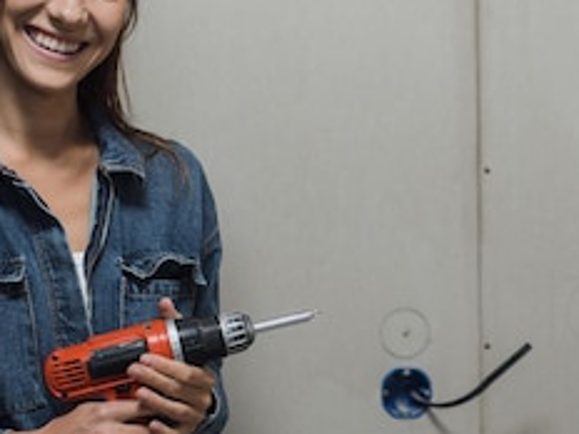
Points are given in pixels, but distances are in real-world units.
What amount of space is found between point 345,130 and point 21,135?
52cm

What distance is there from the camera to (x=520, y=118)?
5.23 feet

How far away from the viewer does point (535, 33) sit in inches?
62.8

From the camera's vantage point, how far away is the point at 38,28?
120cm

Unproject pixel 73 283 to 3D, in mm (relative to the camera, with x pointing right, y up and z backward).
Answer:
(-227, -71, -1167)

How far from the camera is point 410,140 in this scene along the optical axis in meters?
1.60

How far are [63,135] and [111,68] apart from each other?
0.37 feet

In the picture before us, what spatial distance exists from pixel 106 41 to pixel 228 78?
372mm

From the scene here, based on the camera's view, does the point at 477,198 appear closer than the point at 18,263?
No

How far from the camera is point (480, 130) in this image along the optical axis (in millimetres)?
1595

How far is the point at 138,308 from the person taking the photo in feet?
3.94

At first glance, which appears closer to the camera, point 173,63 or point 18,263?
point 18,263

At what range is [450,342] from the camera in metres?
1.59

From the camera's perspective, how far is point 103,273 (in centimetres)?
119

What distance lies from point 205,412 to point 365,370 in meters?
0.47

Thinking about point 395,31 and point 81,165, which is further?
point 395,31

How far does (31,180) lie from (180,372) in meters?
0.30

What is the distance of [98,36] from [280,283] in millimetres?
515

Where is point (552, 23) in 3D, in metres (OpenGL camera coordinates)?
(0.40, 0.30, -1.60)

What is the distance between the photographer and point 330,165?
62.7 inches

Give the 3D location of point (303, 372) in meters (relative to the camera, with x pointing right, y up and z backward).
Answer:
(0.02, -0.23, -1.59)
